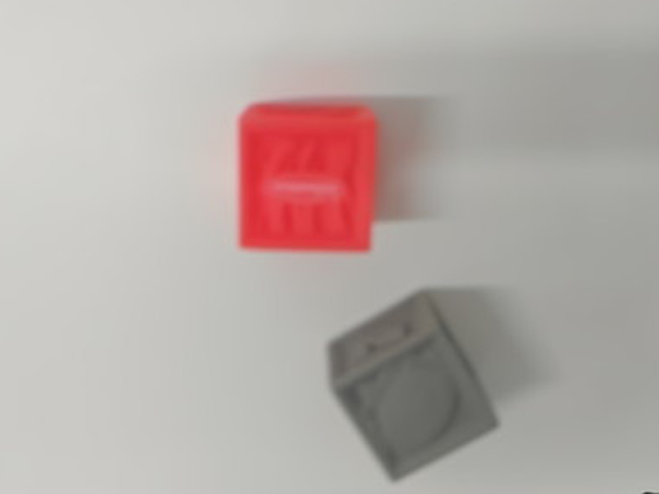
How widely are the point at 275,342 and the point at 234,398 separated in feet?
0.118

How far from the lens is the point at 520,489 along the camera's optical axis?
17.16 inches

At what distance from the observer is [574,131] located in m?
0.393

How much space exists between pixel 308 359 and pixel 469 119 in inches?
5.33

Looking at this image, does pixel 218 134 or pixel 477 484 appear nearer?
pixel 218 134

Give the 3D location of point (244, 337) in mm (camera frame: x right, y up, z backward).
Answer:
(-41, -43, -415)

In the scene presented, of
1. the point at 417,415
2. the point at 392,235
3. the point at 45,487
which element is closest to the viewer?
the point at 417,415

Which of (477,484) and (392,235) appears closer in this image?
(392,235)

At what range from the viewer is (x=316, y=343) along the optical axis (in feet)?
1.366

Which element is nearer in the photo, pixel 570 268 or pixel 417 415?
pixel 417 415

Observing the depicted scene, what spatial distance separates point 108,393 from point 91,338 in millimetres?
29

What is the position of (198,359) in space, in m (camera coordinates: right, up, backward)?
(-0.064, -0.055, -0.417)

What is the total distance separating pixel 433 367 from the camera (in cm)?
36.5

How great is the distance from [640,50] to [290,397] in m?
0.223

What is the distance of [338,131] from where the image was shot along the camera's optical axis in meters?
0.339

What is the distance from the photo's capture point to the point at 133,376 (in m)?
0.419

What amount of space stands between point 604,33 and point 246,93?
157 mm

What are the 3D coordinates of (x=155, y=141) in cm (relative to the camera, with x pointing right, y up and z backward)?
(-7.8, 4.7, -39.2)

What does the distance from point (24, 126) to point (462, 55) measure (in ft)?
0.644

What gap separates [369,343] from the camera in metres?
0.390

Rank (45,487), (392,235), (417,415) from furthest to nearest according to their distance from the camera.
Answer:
1. (45,487)
2. (392,235)
3. (417,415)

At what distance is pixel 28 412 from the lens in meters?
0.423

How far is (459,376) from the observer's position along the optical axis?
14.41 inches
